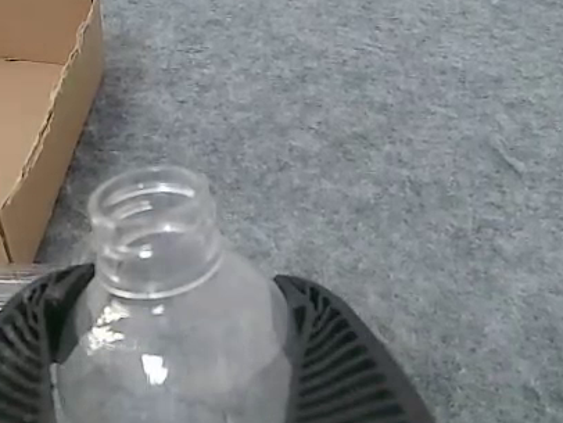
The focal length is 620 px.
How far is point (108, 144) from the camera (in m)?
0.322
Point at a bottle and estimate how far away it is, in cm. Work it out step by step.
Position in the image: (175, 368)
Edges: (67, 326), (290, 326)
Apparent span = 290 − 67 = 223 px
True span ≈ 3.9 cm
Depth = focal length × true span ÷ apparent span = 620 × 3.9 ÷ 223 = 10.8 cm
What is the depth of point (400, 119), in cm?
33.7
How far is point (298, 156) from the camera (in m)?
0.318
